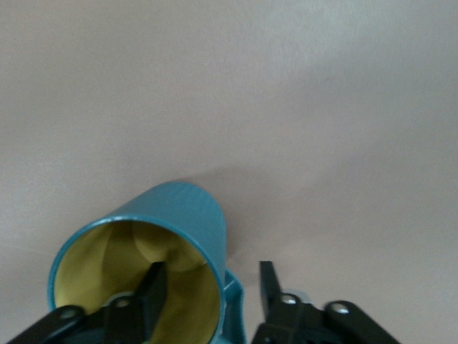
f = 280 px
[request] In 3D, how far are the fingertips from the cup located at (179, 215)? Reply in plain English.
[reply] Around 5.2 cm to the cup located at (179, 215).
